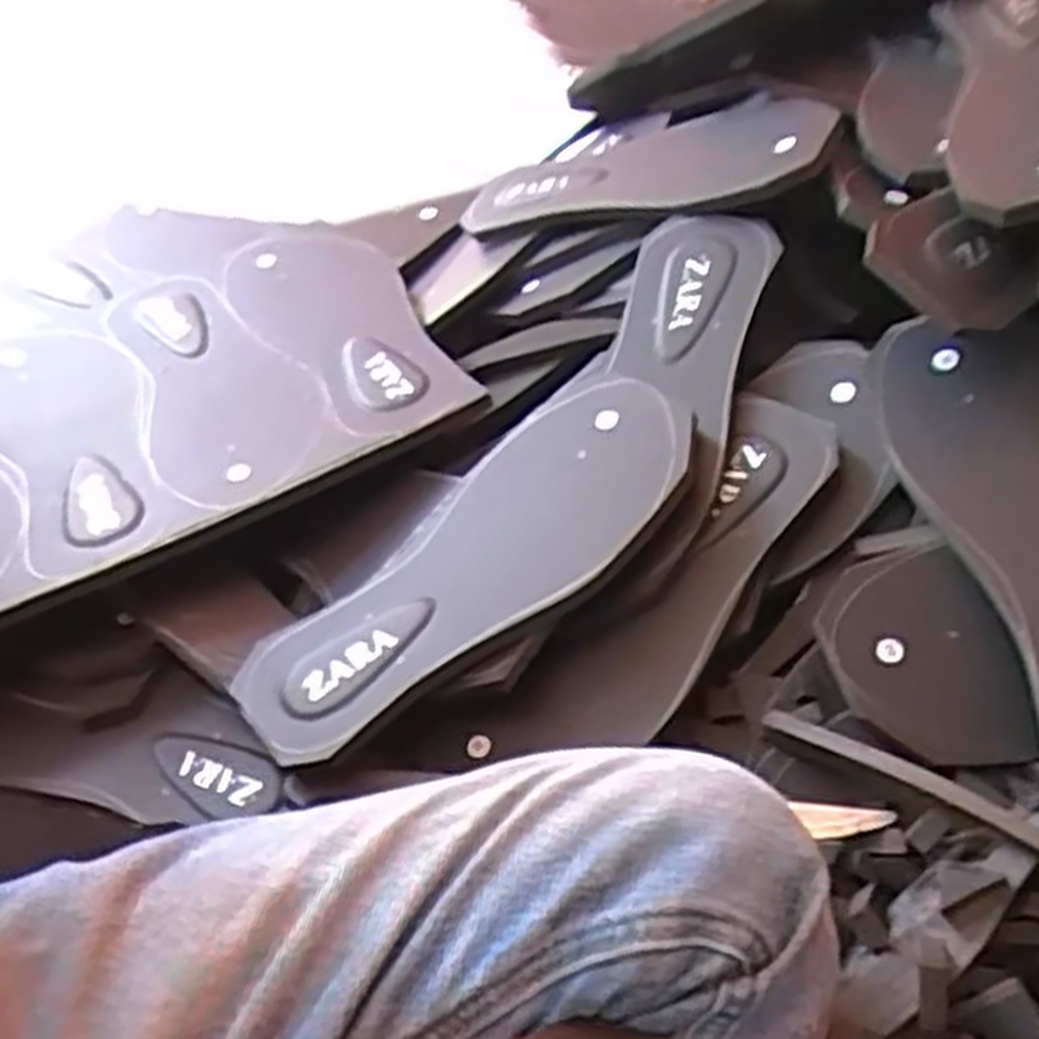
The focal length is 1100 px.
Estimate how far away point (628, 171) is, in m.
0.67
